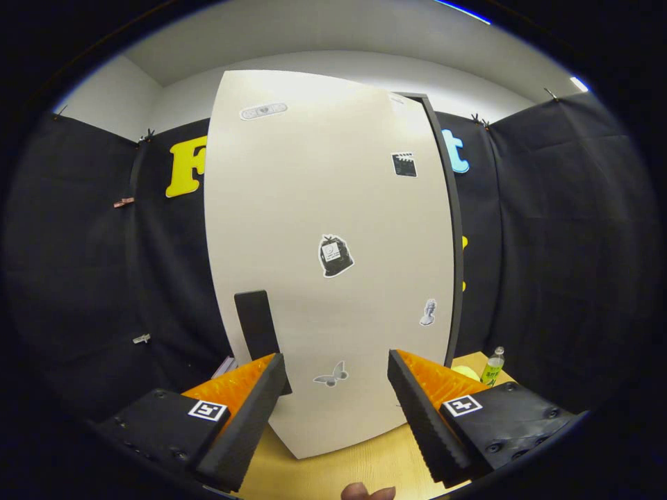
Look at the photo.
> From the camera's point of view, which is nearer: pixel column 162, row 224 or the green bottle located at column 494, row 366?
the green bottle located at column 494, row 366
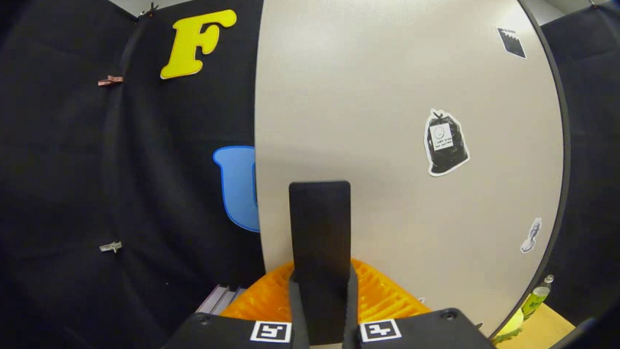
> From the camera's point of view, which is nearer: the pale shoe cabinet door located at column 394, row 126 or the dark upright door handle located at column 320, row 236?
the dark upright door handle
